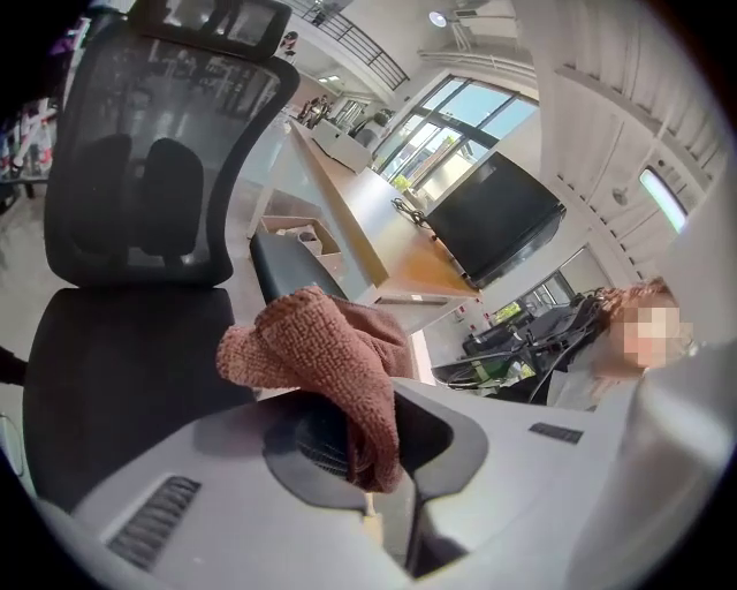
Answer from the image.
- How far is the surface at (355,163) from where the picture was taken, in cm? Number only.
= 50
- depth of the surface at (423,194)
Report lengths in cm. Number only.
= 366
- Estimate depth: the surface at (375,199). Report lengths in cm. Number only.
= 44
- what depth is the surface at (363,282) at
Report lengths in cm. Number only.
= 24
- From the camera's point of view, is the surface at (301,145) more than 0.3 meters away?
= Yes.
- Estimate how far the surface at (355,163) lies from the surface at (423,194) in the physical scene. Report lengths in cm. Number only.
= 392
